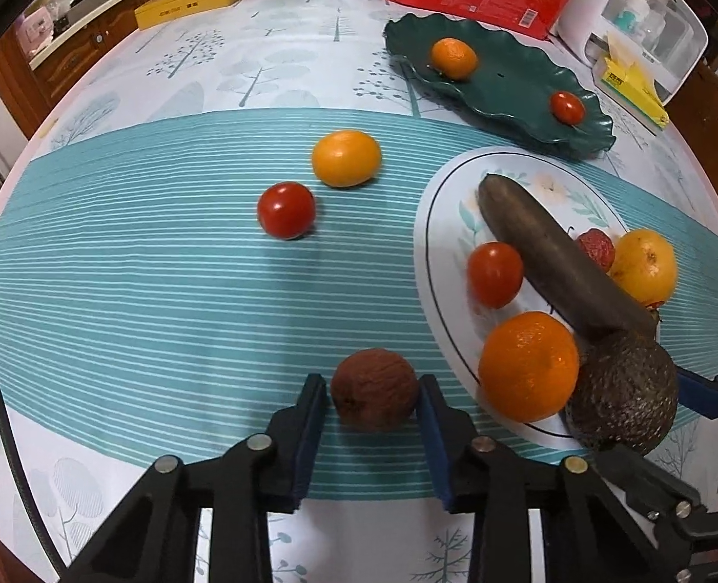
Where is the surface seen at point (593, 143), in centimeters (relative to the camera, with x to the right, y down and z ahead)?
(20.1, -13.2, 19.4)

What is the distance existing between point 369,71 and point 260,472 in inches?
10.95

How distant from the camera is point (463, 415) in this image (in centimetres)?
8.9

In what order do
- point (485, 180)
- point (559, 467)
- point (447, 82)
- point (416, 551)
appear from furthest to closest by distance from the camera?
point (447, 82) > point (485, 180) > point (416, 551) > point (559, 467)

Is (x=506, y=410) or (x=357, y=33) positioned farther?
(x=357, y=33)

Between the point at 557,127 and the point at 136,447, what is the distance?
0.373 metres

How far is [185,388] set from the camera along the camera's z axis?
12.1cm

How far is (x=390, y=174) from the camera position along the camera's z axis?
0.173 m

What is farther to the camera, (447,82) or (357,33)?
(357,33)

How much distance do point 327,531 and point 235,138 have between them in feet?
0.734

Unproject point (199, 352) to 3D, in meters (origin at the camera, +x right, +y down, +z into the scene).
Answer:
(-0.072, 0.027, 0.128)

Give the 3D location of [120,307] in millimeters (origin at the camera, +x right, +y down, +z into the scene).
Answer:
(-126, 7, 131)

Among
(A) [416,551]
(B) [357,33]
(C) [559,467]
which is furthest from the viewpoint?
(B) [357,33]

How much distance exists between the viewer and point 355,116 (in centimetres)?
19.2

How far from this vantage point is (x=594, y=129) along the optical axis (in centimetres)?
21.0

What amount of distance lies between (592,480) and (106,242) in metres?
0.243

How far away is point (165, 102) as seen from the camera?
7.68 inches

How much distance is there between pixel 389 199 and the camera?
0.166 metres

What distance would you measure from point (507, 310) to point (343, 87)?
19.8 cm

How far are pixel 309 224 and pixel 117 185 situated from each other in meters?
0.149

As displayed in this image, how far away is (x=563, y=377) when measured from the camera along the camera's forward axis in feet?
0.327

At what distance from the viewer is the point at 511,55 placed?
0.850 feet
